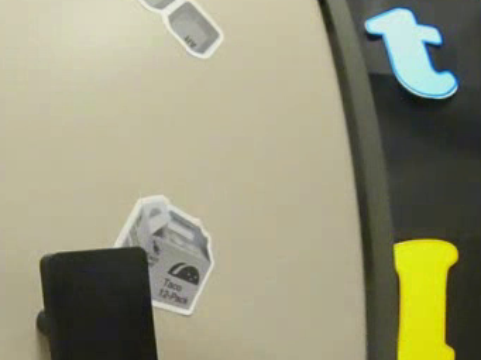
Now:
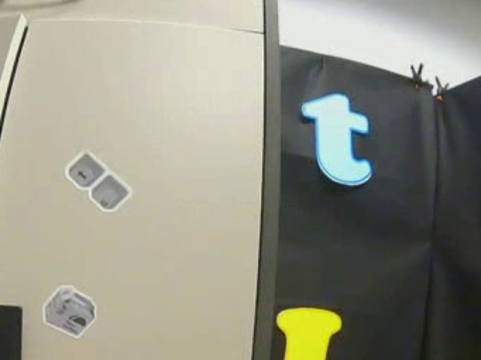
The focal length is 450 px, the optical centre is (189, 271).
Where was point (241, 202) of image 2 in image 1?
[327, 87]
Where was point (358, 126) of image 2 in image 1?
[430, 38]
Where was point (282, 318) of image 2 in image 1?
[397, 253]
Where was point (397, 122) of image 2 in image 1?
[468, 31]
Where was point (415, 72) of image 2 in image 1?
out of view
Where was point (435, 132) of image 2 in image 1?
out of view
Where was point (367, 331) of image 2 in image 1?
out of view
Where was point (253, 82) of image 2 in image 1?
out of view
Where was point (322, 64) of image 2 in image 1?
out of view
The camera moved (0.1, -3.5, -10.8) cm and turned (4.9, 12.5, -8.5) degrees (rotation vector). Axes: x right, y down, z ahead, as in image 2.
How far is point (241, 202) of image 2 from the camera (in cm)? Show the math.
Same point in image 1: (327, 87)
Lens distortion: too large to triangulate
Depth ≈ 41.1 cm
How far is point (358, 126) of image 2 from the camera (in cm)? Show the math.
Same point in image 1: (430, 38)
Lens distortion: too large to triangulate
Depth ≈ 108.5 cm
